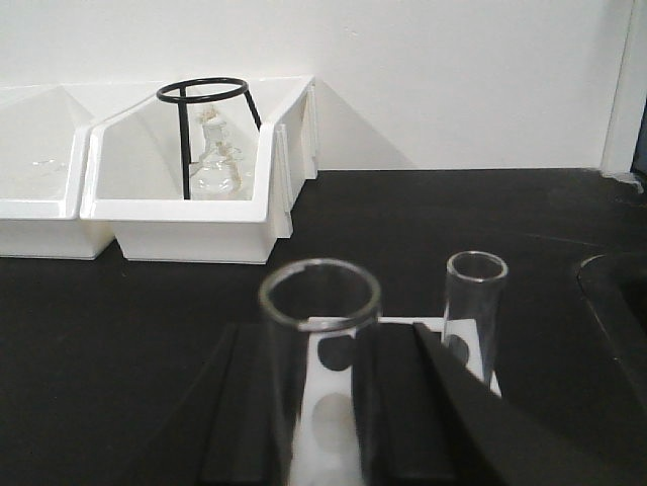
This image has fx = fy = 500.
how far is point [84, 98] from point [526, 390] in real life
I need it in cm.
That's roughly 56.0 centimetres.

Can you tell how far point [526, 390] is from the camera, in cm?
28.8 centimetres.

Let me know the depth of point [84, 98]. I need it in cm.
Maybe 59.7 centimetres.

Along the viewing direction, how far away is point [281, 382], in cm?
Its depth is about 8.8 centimetres.

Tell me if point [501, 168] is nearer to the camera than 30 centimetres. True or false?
false

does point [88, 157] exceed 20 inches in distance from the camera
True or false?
false

